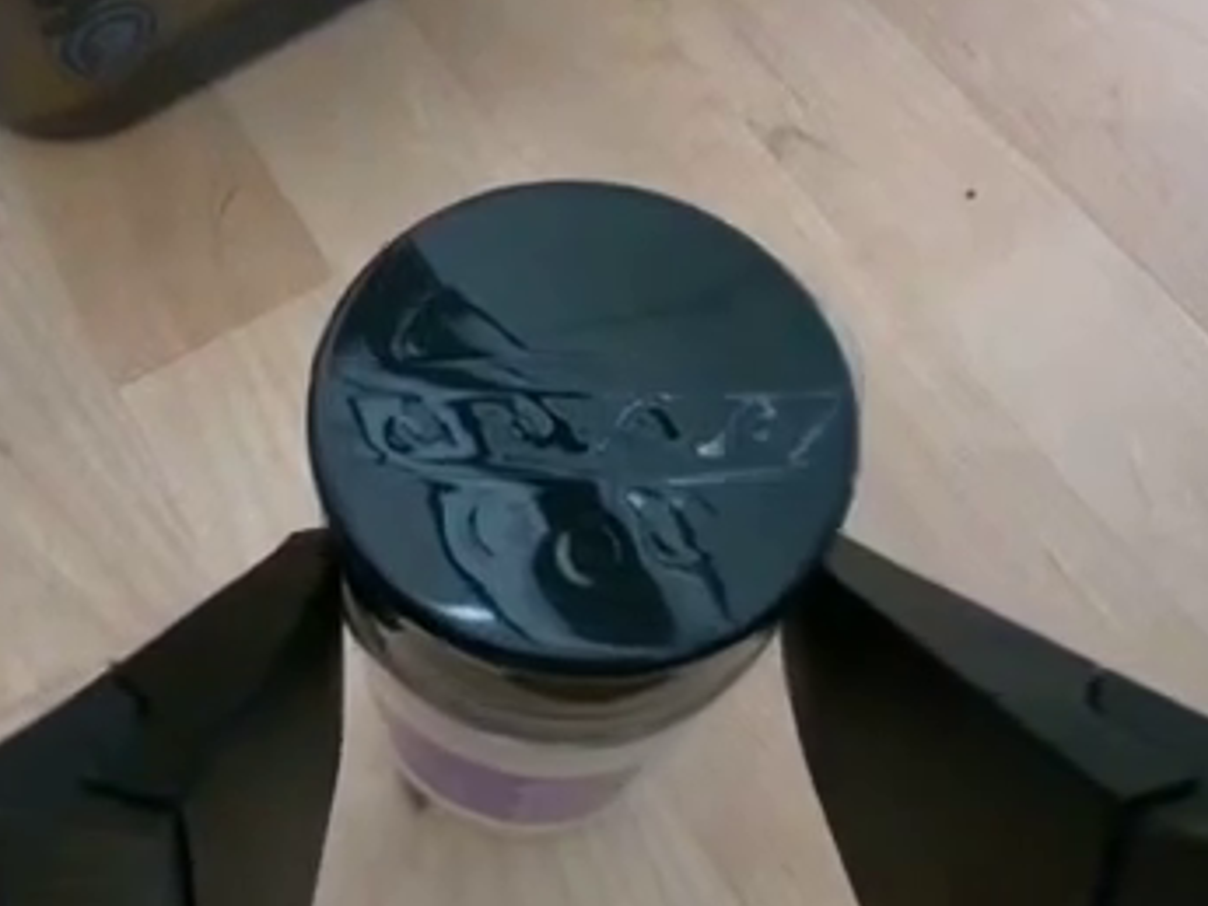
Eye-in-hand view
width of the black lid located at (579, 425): 1.7 in
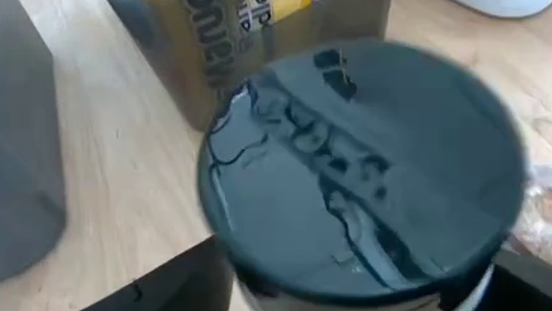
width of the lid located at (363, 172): 2.0 in
